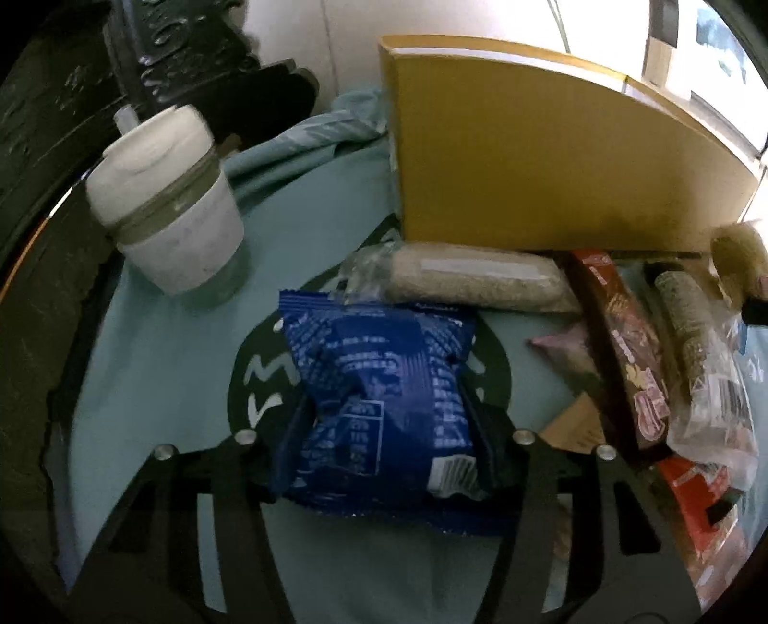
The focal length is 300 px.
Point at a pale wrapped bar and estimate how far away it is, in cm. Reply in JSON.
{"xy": [471, 279], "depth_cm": 13.8}
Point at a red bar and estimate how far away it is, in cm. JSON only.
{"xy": [624, 355], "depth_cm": 9.4}
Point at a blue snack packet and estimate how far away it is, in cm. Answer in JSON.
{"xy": [379, 384], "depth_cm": 8.6}
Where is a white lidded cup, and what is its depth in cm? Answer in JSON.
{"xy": [168, 202], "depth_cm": 10.9}
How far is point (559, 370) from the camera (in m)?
0.131
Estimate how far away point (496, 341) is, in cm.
14.4
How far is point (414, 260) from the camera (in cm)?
14.2
